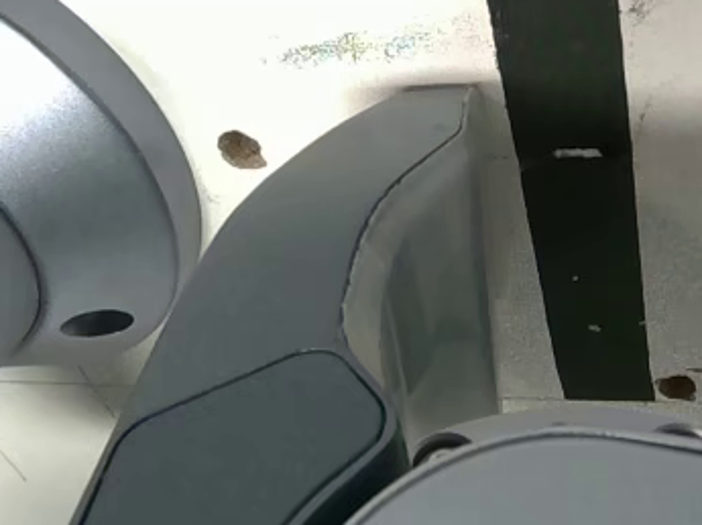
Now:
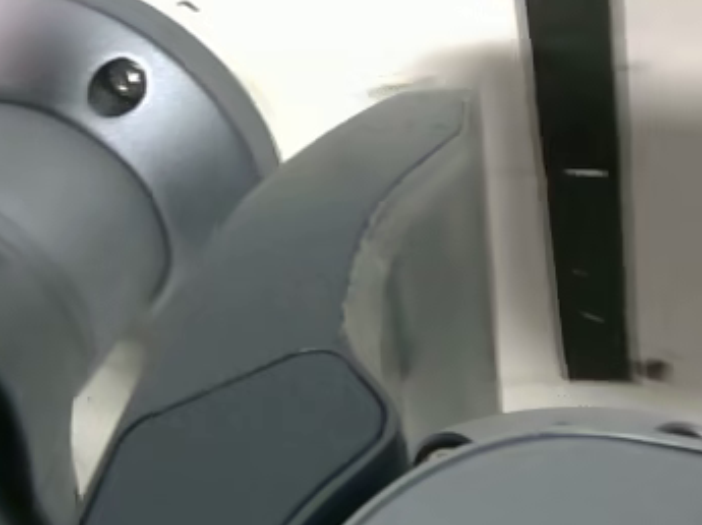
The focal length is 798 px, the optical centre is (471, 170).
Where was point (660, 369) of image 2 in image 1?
[680, 387]
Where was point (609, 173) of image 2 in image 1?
[603, 154]
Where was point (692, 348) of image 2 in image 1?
out of view
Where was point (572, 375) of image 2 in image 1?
[572, 390]
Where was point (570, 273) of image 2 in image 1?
[562, 277]
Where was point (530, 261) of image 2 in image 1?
[509, 263]
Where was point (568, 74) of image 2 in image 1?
[545, 24]
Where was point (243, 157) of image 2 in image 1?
[121, 149]
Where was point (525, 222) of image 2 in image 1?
[500, 217]
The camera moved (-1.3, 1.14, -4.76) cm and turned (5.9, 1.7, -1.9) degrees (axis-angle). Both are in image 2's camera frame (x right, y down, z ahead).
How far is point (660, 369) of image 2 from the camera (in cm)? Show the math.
Same point in image 1: (680, 387)
Lens distortion: small
With the camera's turn undone = (680, 387) rotated by (-5.9, -1.7, 1.9) degrees = (653, 483)
Shift in y = 483 − 369 = 114 px
Pixels from centre = 483 − 170 = 313 px
Depth = (focal length × move down − pixels from centre × move ahead) ÷ shift = (798 × 1.14 − 313 × (-4.76)) ÷ 114 = (909.72 − (-1489.88)) ÷ 114 = 2399.6 ÷ 114 = 21.0 cm
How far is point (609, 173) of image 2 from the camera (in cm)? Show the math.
Same point in image 1: (603, 154)
Lens distortion: small
With the camera's turn undone = (603, 154) rotated by (-5.9, -1.7, 1.9) degrees = (578, 240)
Shift in y = 240 − 173 = 67 px
Pixels from centre = 240 − 170 = 70 px
Depth = (focal length × move down − pixels from centre × move ahead) ÷ shift = (798 × 1.14 − 70 × (-4.76)) ÷ 67 = (909.72 − (-333.2)) ÷ 67 = 1242.92 ÷ 67 = 18.6 cm
